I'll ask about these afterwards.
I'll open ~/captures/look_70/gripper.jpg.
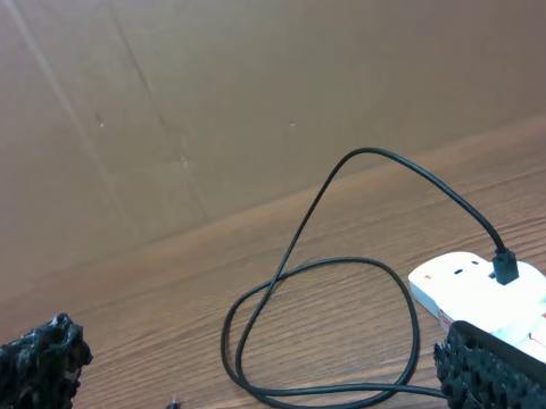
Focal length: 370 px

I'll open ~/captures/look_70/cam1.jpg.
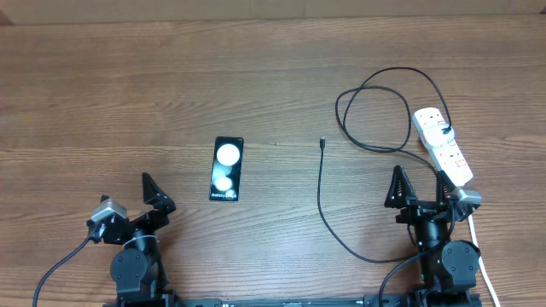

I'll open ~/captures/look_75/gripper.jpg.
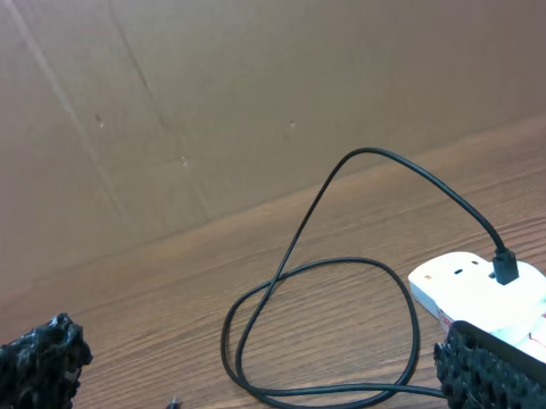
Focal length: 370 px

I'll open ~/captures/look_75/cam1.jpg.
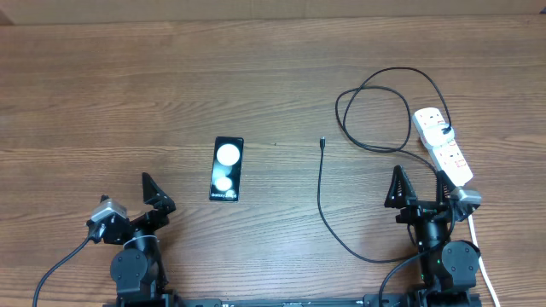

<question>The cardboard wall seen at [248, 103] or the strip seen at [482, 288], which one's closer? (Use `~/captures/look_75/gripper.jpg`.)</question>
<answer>the strip</answer>
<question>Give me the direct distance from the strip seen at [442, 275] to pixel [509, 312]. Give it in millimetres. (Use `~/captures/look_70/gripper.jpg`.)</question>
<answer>84 millimeters</answer>
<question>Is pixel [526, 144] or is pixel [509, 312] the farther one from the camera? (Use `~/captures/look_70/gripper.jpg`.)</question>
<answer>pixel [526, 144]</answer>
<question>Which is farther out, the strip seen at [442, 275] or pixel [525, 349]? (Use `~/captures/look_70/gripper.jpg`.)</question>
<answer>the strip seen at [442, 275]</answer>
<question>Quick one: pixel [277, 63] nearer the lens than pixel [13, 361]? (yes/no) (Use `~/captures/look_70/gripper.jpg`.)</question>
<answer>no</answer>
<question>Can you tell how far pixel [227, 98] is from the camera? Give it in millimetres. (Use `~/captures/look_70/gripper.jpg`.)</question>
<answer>582 millimeters</answer>
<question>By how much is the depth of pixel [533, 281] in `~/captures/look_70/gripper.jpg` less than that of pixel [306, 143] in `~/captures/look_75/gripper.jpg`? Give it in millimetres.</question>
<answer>366 millimeters</answer>
